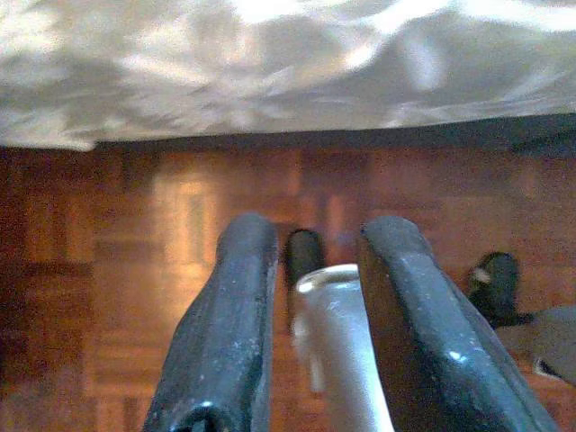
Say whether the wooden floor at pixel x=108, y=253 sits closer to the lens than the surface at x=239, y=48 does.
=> no
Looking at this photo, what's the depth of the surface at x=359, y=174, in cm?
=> about 66.5 centimeters
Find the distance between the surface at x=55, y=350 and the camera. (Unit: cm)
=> about 70.5 centimeters
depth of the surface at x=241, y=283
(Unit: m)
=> about 0.069 meters
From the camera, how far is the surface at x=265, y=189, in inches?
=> about 26.3 inches
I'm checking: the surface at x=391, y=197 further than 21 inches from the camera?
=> yes
